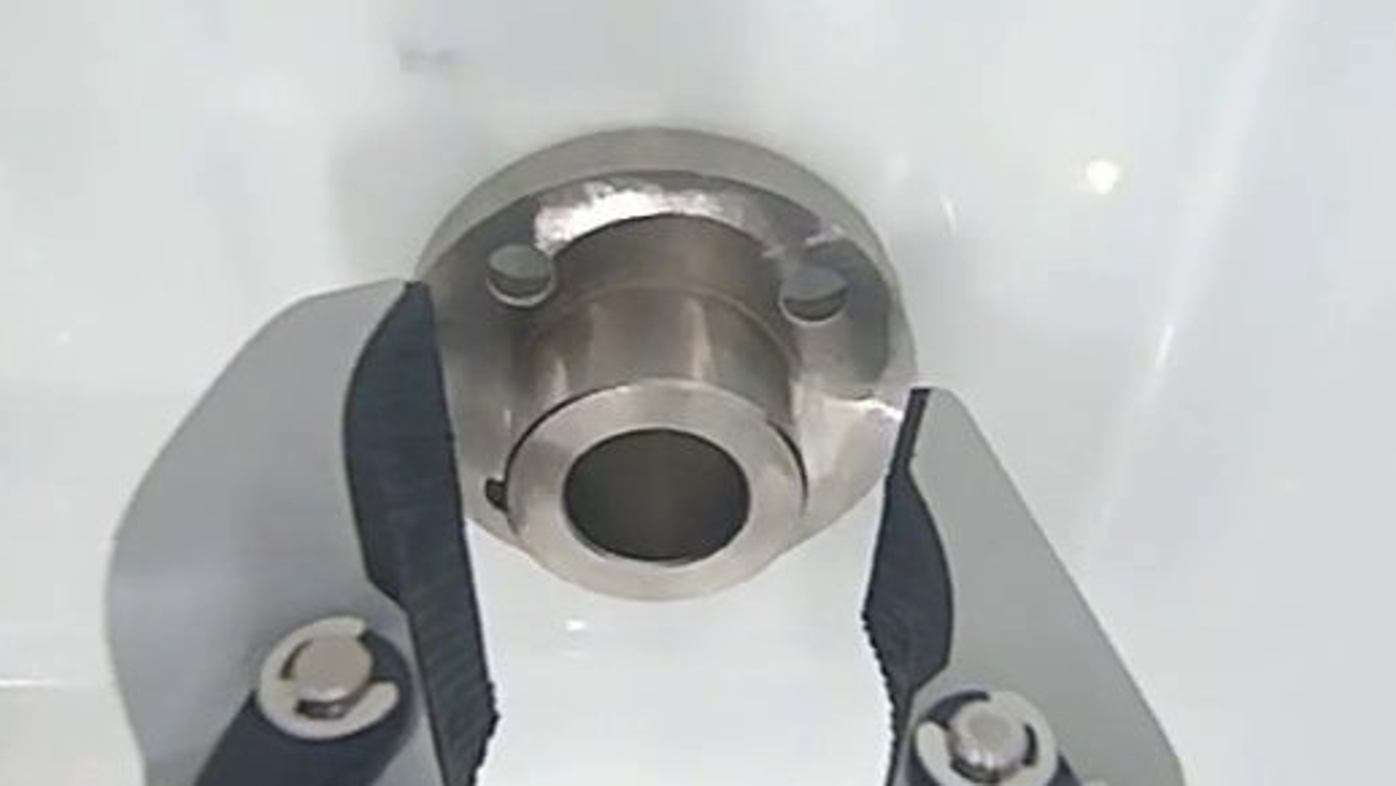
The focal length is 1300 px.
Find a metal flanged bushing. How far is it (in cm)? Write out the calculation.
Pixel: (670, 325)
Edge pixels: (636, 132), (718, 587)
Span in pixels = √((718 − 636)² + (587 − 132)²) = 462 px
Actual span ≈ 4.6 cm
Depth = focal length × actual span ÷ span in pixels = 1300 × 4.6 ÷ 462 = 12.9 cm
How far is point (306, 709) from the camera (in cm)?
8.6
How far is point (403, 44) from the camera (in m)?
0.122
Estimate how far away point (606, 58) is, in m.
0.123
